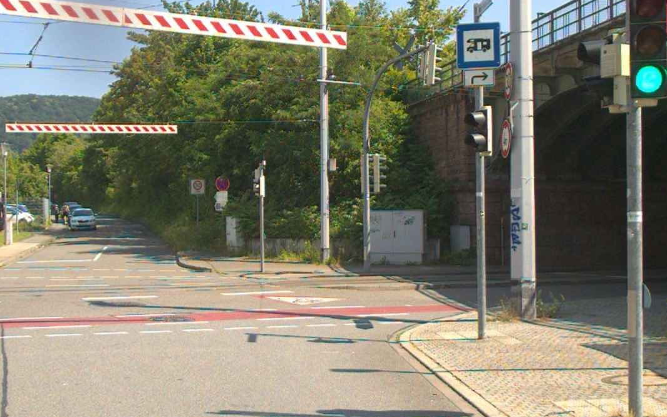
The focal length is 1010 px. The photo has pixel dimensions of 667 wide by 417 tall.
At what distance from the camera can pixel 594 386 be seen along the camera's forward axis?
378 inches

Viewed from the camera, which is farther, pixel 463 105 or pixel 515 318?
pixel 463 105

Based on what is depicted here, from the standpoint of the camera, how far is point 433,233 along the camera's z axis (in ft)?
113

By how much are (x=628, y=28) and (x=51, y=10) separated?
27.6 ft

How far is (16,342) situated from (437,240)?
2297cm

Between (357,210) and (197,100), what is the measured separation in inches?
319

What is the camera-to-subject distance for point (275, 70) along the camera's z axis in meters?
37.0

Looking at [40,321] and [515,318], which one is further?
[515,318]

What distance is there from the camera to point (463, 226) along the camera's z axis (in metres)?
34.3

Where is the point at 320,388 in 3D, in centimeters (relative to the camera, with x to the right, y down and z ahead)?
(-12, 168, 987)

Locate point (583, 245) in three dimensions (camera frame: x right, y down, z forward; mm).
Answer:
(8757, 1236, 36041)

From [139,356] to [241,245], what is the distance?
25537 millimetres

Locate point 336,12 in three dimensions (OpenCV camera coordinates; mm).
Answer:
(116, -8080, 44018)

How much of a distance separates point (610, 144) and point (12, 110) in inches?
803

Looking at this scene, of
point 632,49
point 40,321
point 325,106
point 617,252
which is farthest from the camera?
point 617,252

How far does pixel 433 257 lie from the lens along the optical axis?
113ft

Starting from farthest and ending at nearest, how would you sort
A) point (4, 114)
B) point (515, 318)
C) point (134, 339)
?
point (4, 114) > point (515, 318) > point (134, 339)

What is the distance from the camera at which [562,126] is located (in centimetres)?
3261

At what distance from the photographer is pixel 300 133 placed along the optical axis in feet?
123

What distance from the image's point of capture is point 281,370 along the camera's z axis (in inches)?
442

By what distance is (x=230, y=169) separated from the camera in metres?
41.0

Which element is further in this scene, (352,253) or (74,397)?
(352,253)

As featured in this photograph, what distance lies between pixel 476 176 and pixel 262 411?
27.1 metres
